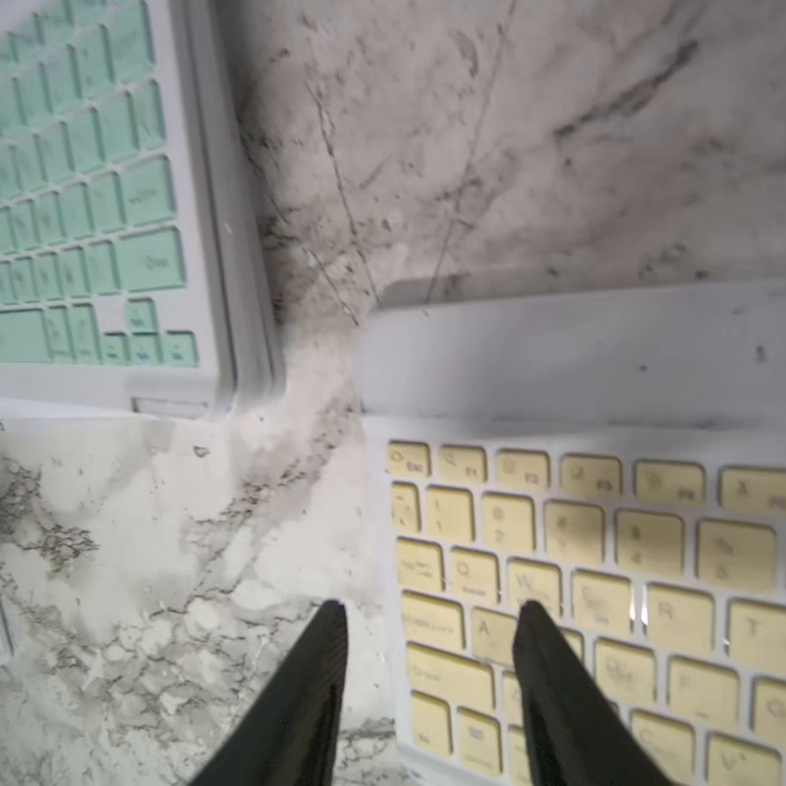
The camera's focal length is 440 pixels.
Seen from the wrist camera, the pale yellow keypad at <764, 578> is offset from the fingertips by 74 millimetres to the right.
The forward distance from the fingertips along the gripper's pointing direction to the pale yellow keypad at <764, 578> is 8 millimetres.
